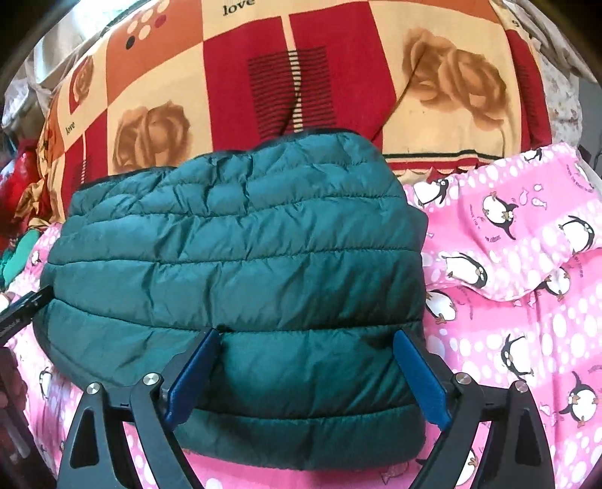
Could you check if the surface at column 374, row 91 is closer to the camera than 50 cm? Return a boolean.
true
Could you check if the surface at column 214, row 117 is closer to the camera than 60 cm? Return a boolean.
true
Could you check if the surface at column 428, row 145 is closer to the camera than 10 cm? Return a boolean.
false
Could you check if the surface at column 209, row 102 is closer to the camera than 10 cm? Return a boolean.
false
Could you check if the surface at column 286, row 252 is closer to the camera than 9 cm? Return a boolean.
false
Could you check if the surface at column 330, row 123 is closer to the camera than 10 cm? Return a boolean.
false
